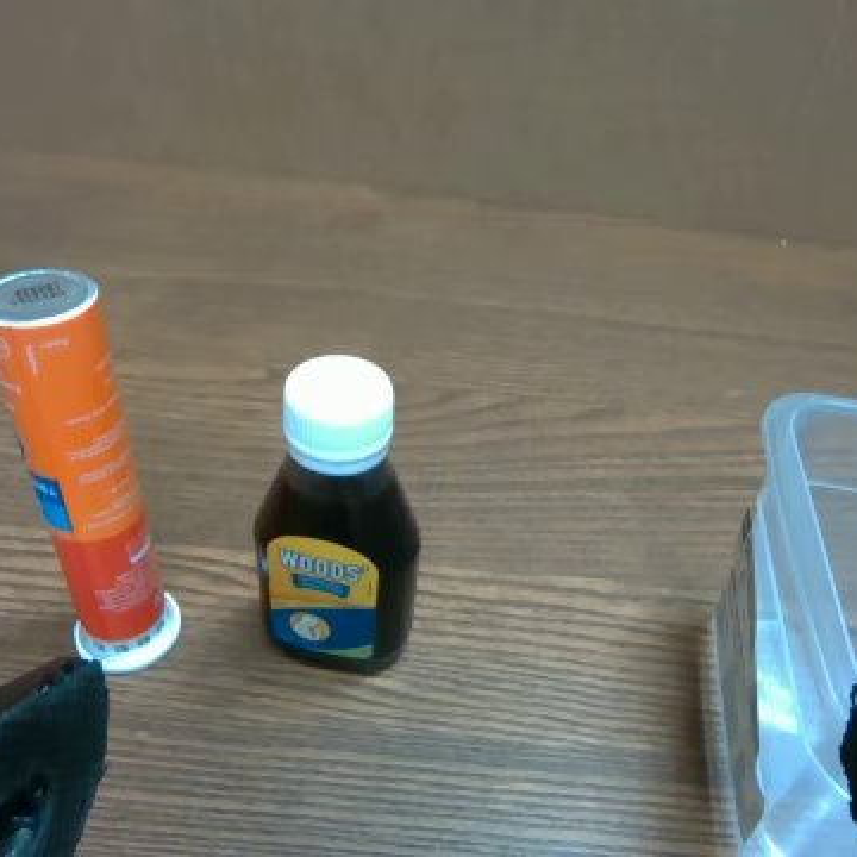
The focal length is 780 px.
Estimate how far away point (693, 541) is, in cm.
33.6
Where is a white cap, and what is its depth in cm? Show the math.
Position in the image: (336, 384)
Edges: (339, 355), (339, 474)
Apparent span = 474 - 355 = 119 px
Actual span ≈ 3.3 cm
Distance from the camera = focal length × actual span / apparent span = 780 × 3.3 / 119 = 21.6 cm
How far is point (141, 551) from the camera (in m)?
0.236
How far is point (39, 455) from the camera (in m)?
0.197
